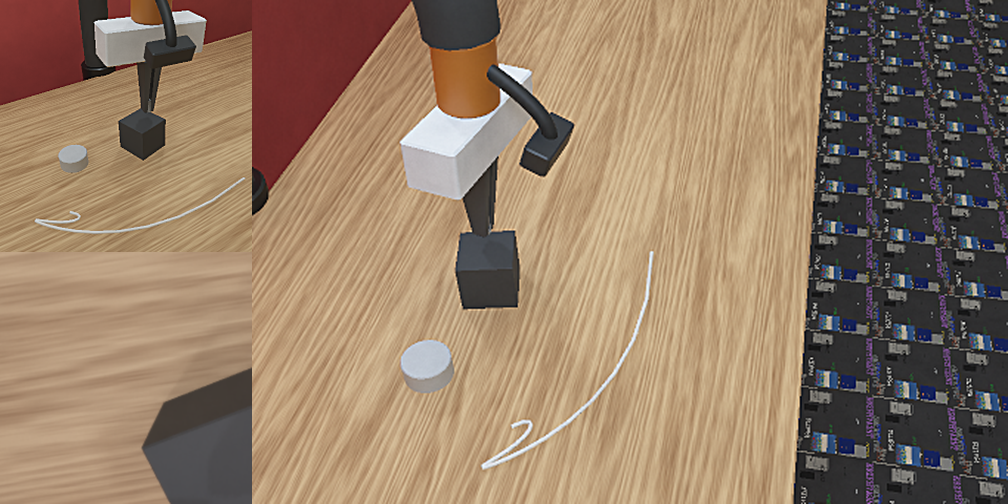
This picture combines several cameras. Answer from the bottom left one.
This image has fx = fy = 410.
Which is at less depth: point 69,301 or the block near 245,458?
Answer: The block near 245,458 is nearer the lens.
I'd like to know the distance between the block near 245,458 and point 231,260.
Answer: 3.4 inches
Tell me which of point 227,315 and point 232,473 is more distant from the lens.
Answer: Point 227,315 is deeper.
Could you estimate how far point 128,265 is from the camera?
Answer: Estimated at 7.1 inches.
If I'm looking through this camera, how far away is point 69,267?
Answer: The depth is 7.3 inches.
